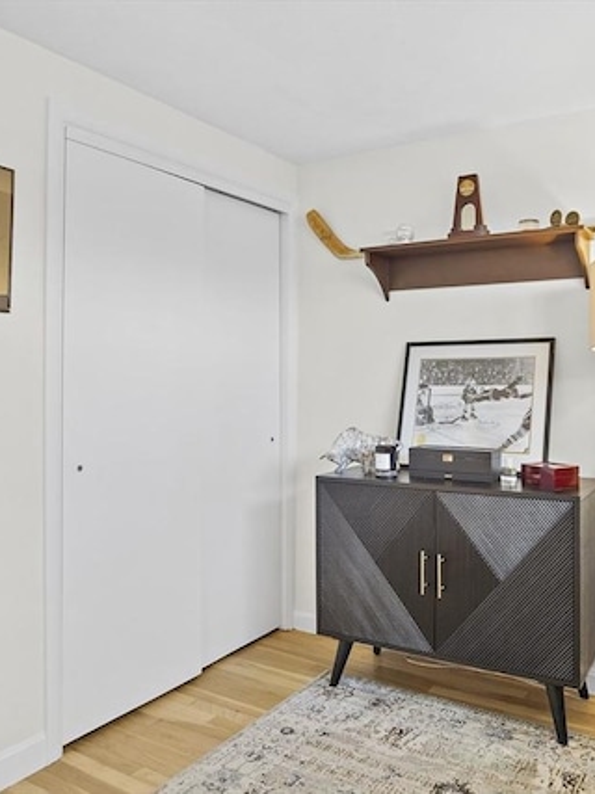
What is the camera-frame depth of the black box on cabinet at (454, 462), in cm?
262.5
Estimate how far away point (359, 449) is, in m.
2.936
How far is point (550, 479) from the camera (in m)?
2.414
